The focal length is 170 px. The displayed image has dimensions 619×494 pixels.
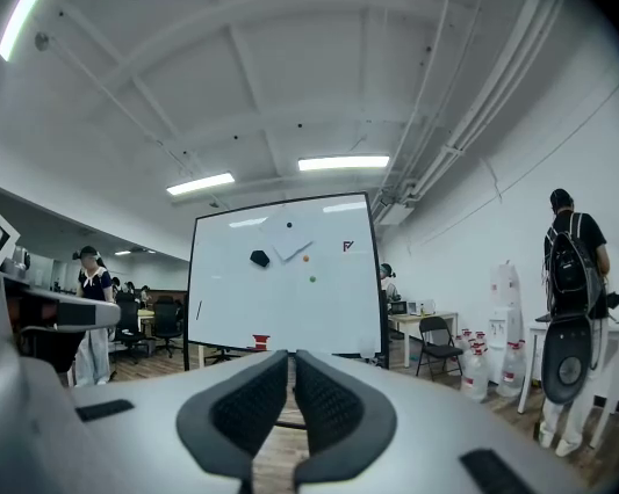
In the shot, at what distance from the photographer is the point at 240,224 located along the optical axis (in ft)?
3.63

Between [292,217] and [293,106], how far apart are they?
229.3 centimetres

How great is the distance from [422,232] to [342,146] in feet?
8.24

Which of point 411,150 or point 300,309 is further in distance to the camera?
point 411,150

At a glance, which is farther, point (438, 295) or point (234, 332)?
point (438, 295)

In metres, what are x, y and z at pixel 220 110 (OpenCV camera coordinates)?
(-1.295, -2.139, 2.153)

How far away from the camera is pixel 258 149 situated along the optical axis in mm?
2981

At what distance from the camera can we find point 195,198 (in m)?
3.75

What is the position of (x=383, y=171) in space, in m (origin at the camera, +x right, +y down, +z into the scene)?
(1.500, -1.530, 3.348)

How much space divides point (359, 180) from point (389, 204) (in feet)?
2.74

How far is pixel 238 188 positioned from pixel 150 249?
264.5 cm

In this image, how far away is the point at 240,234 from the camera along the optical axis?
1.08 meters

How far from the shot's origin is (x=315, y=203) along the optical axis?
3.535 feet

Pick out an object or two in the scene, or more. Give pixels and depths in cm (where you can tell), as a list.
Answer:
- backpack [571,309]
- folding chair [440,340]: 253.1 cm

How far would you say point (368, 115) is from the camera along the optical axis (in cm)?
244.6

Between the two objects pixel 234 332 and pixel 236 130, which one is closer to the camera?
pixel 234 332

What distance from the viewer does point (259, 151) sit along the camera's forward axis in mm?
3042

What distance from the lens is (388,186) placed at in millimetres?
3601
